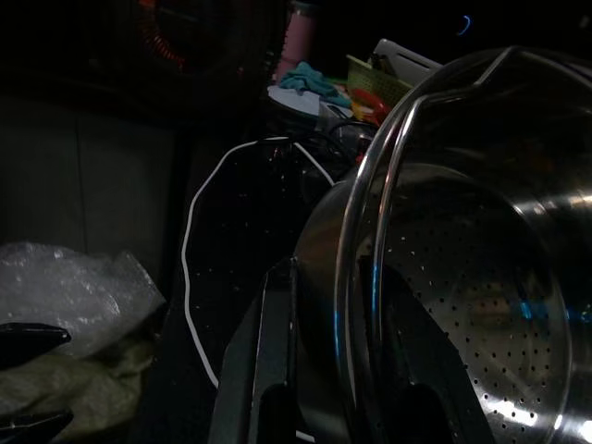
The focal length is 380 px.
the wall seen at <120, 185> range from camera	0.835 metres
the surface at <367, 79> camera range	0.757 metres
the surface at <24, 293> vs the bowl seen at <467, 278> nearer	the bowl seen at <467, 278>
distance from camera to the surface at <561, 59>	0.116 metres
